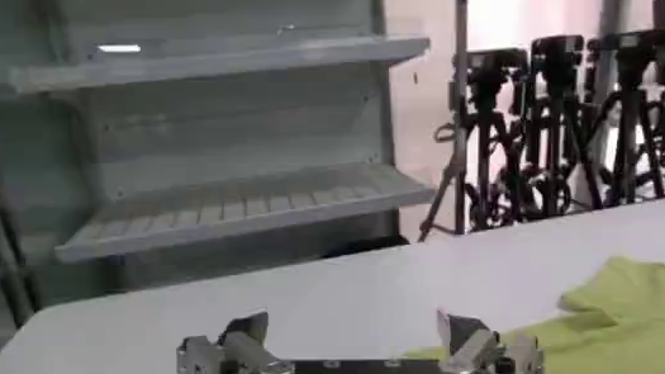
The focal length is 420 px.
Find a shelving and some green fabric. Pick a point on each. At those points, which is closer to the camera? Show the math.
Shelving: pixel (191, 214), depth ~ 106.8 cm
Green fabric: pixel (639, 354), depth ~ 35.2 cm
Depths: 35.2 < 106.8
Closer to the camera: green fabric
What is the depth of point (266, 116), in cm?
129.2
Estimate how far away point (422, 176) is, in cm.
145.2
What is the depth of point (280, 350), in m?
0.401
